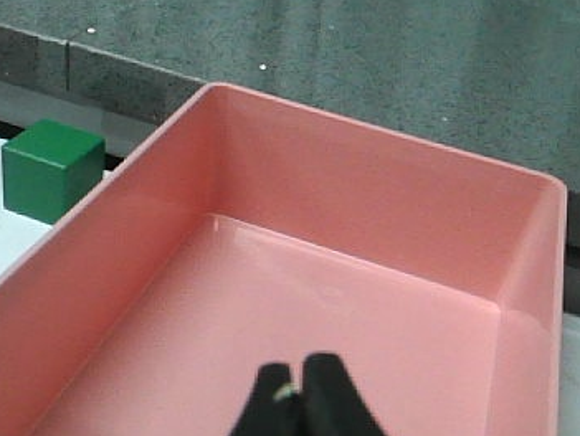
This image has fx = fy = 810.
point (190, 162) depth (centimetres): 51.9
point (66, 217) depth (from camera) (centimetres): 38.6
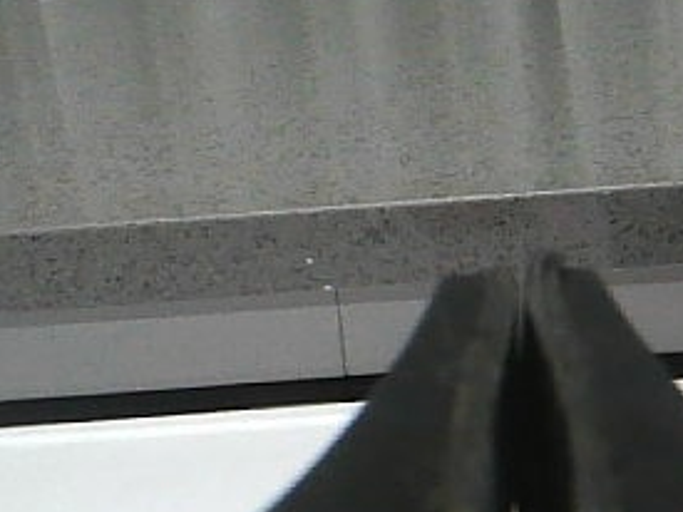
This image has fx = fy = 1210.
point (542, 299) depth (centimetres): 11.4
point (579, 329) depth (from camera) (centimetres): 10.6
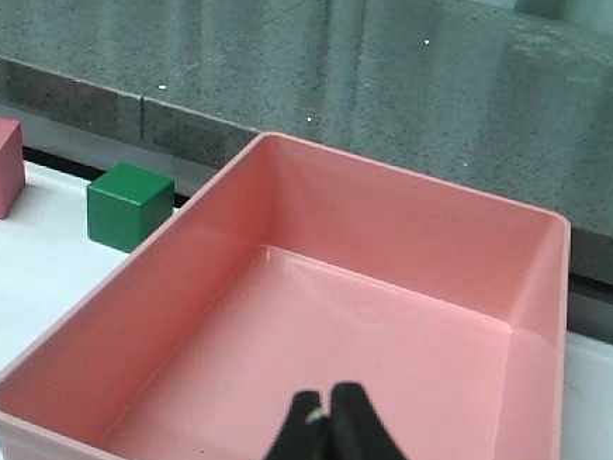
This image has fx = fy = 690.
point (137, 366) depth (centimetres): 41.1
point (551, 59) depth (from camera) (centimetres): 87.0
